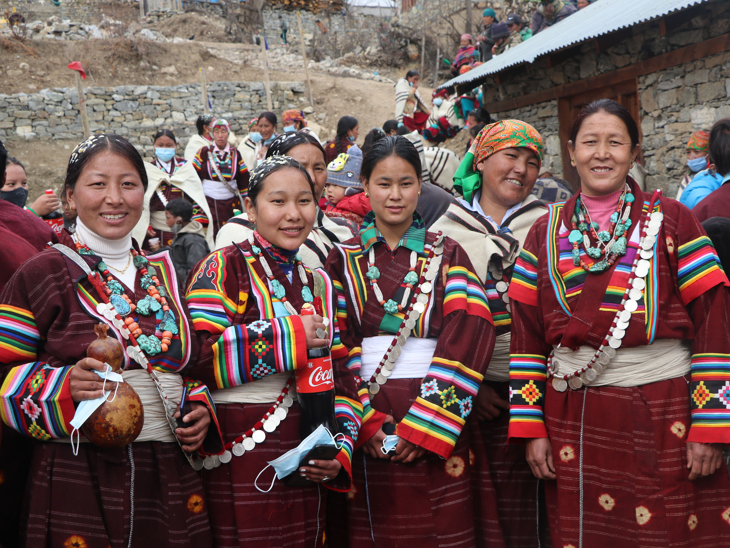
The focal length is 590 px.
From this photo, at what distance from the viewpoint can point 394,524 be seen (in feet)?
7.75

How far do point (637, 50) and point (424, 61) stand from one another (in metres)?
20.3

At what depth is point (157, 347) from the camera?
205 cm

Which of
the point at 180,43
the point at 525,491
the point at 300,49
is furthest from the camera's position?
the point at 300,49

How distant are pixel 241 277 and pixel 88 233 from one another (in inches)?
22.2

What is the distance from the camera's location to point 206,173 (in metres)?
7.99

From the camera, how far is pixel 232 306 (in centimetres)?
228

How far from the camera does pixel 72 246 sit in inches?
81.7

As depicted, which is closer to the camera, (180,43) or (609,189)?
(609,189)

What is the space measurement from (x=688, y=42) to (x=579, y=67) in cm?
198

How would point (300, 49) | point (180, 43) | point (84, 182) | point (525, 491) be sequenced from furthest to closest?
point (300, 49), point (180, 43), point (525, 491), point (84, 182)

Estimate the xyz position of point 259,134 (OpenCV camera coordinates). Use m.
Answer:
(-1.72, -2.27, 9.68)

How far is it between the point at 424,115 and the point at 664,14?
22.4 feet

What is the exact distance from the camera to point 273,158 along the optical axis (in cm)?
251

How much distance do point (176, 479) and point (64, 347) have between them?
597 millimetres

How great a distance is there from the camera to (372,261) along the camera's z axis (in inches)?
102

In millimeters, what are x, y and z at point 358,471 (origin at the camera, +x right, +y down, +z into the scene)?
(-25, 817, 2458)

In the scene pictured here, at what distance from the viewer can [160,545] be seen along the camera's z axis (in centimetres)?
206

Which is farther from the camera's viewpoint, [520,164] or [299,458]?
[520,164]

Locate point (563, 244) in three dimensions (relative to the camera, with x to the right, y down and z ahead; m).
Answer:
(0.81, -0.12, 2.41)

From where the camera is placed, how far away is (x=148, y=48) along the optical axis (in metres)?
22.0

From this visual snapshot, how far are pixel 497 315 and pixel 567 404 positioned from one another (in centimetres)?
56
